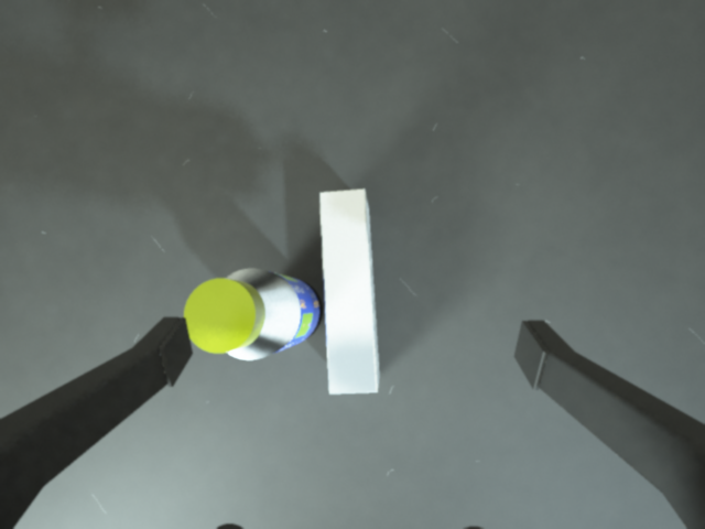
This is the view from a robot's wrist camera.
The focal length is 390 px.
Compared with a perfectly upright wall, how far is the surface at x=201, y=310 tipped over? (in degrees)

90°

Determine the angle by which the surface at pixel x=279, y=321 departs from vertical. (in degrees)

22°

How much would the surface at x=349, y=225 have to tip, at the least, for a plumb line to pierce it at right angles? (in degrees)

0°

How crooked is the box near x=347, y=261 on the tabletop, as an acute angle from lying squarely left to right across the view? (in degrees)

87°

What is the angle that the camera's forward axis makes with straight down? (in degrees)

8°

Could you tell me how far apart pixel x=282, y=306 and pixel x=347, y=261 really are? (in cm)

5.4 cm

